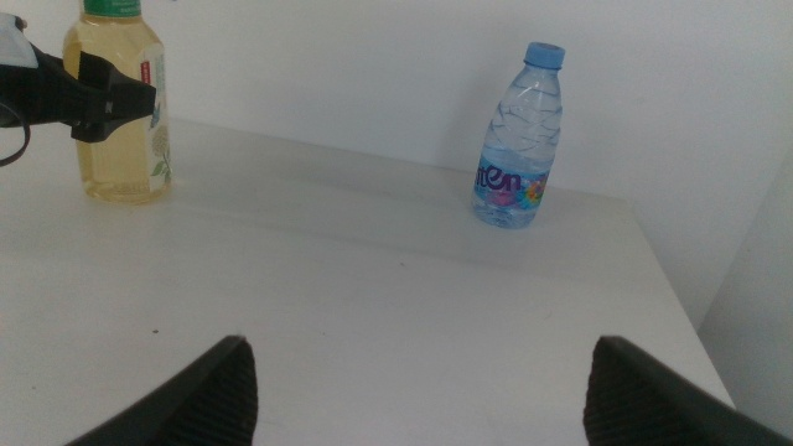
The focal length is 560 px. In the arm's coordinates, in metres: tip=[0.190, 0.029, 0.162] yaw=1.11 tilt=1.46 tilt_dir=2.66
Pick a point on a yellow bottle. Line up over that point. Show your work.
Yellow bottle: at (114, 167)
Spot straight below the gripper: below the picture
Error right in the picture ≈ -0.225 m
Error up in the picture ≈ 0.343 m
Picture right, in the arm's axes = (cos(yaw), sin(yaw)) = (cos(1.11), sin(1.11)) = (0.445, 0.896)
Picture up, in the arm's axes = (-sin(yaw), cos(yaw)) = (-0.896, 0.445)
Move = error right × picture right + error up × picture up = -0.225 × (0.445, 0.896) + 0.343 × (-0.896, 0.445) = (-0.407, -0.049) m
New position = tip + move = (0.190, 0.029) + (-0.407, -0.049) = (-0.217, -0.020) m
Distance to move = √((-0.407)² + (-0.049)²) = 0.410 m
Lined up before the move (within 0.02 m)? 0.410 ≥ 0.02, so no
